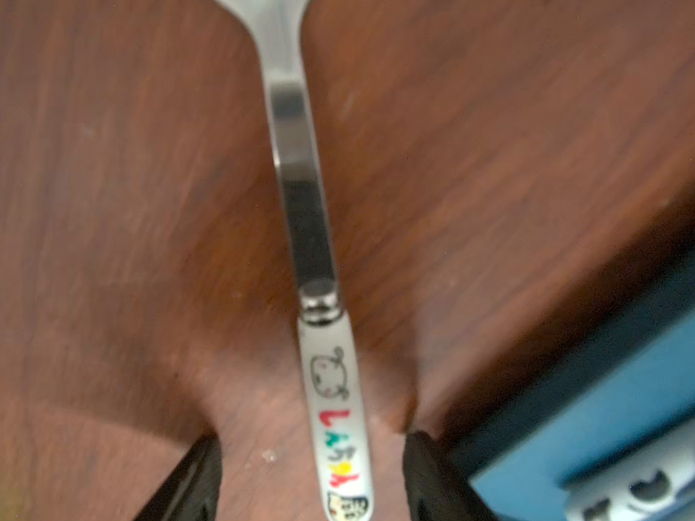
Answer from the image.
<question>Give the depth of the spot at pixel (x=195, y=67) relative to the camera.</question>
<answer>4 centimetres</answer>
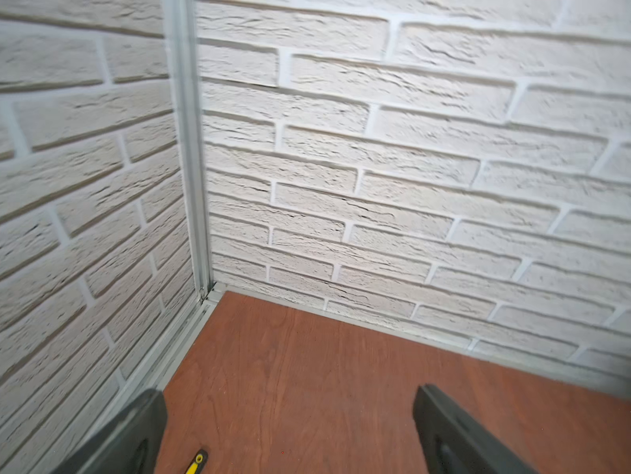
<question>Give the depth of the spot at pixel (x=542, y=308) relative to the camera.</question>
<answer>53 centimetres</answer>
